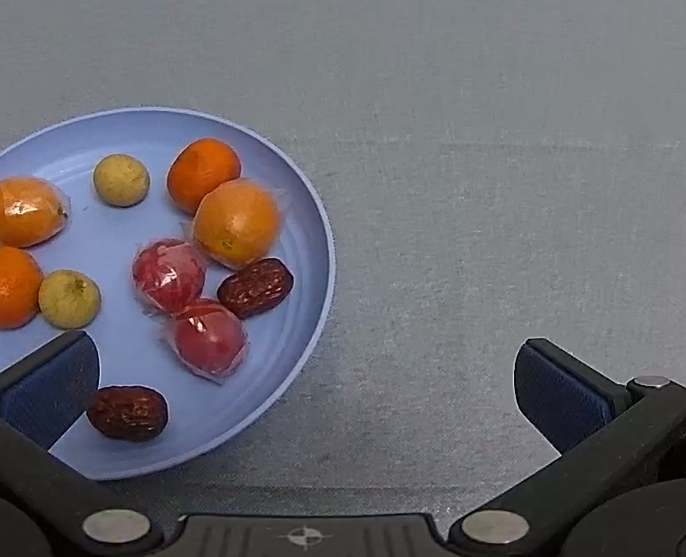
<question>Find the distance between the spot at pixel (594, 64) and the camera.</question>
<answer>About 39.3 cm from the camera.</answer>
<question>distance the spot at pixel (536, 495) and the spot at pixel (560, 82)</question>
<answer>About 36.5 cm apart.</answer>
<question>Estimate, in the real 3D scene, the distance from the spot at pixel (594, 64) to the spot at pixel (370, 233).</question>
<answer>Somewhere around 21.2 cm.</answer>
<question>Can you tell if the spot at pixel (255, 168) is more than 20 cm away from the camera? Write 1 for yes and 0 for no.</question>
<answer>1</answer>
<question>With the spot at pixel (536, 495) as zero, what's the depth of the spot at pixel (560, 82)?</question>
<answer>The spot at pixel (560, 82) is 31.4 cm farther back.</answer>
<question>The spot at pixel (255, 168) and the spot at pixel (44, 486): distance?</question>
<answer>The distance is about 25.9 cm.</answer>
